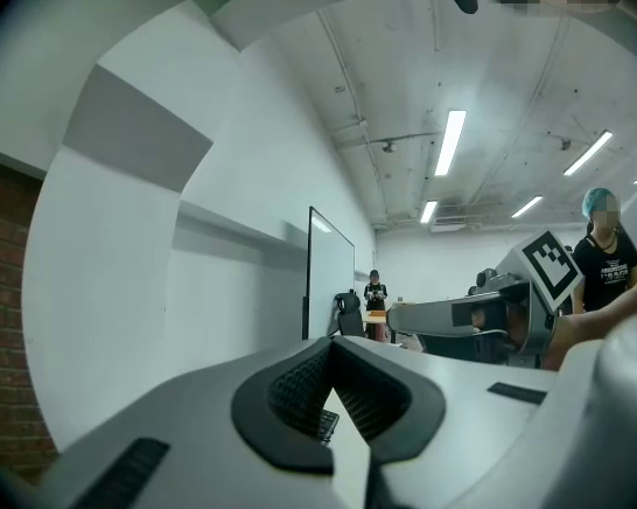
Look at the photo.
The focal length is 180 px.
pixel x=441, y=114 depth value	152.8 cm
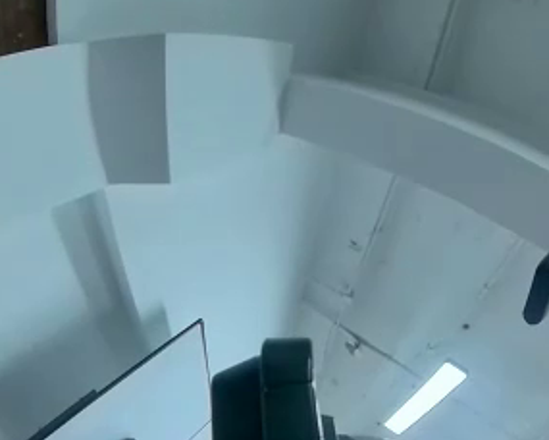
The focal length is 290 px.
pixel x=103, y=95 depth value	32.5 cm
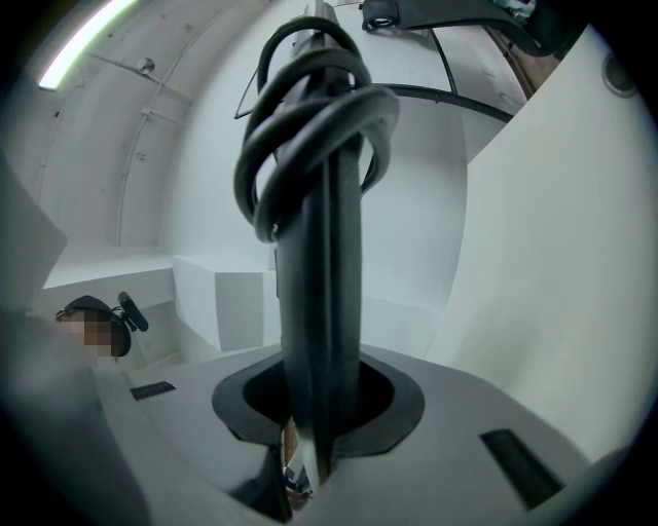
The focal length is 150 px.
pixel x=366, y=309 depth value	52.2 cm
